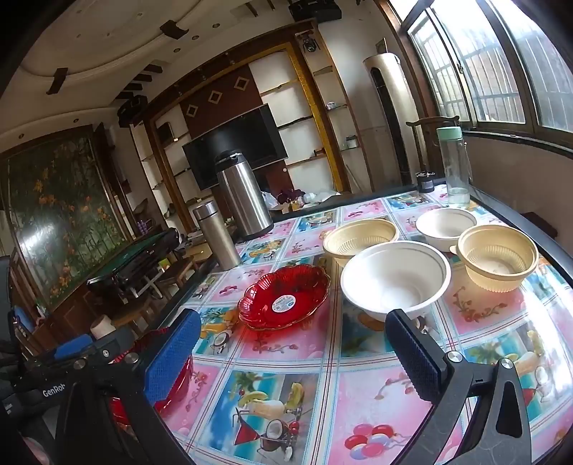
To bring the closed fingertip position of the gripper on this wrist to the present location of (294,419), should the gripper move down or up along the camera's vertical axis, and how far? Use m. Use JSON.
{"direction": "down", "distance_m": 0.147}

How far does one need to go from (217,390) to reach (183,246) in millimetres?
1965

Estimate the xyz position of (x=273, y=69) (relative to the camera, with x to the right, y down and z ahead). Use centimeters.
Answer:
(-22.3, -202.9, 192.3)

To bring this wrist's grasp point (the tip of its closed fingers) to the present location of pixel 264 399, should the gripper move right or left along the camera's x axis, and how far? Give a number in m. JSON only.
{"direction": "left", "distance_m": 0.034}

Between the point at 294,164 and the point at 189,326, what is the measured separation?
8.420 feet

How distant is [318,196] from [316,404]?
7.480ft

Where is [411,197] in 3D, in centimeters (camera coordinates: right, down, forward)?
(37.3, -15.3, 61.0)

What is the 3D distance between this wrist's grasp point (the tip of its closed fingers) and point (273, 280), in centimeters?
29.1

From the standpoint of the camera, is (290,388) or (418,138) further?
(418,138)

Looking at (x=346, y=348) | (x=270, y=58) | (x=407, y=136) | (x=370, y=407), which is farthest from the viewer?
(x=270, y=58)

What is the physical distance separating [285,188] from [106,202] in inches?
108.05

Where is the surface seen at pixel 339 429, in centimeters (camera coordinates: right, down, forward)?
(4.6, 17.9, 15.6)

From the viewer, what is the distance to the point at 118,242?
2581 millimetres

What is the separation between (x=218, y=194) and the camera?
277.3 centimetres

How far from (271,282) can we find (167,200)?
3.179m

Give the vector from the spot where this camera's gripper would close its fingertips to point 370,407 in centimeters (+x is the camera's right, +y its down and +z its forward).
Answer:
(7.7, 12.5, 3.7)

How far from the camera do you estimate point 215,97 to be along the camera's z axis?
2.146m

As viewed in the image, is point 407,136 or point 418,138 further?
point 407,136

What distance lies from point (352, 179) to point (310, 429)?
2443 mm

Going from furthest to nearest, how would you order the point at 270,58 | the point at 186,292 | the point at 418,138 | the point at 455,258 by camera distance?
the point at 270,58 → the point at 418,138 → the point at 186,292 → the point at 455,258

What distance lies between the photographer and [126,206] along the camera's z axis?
278.0cm

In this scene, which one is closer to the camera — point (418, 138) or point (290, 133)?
point (418, 138)

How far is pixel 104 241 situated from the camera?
232.7 centimetres

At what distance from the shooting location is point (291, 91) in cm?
203.6

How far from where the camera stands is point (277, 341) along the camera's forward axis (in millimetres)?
298

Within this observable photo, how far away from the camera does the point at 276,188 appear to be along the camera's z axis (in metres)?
2.618

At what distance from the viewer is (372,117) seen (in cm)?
193.0
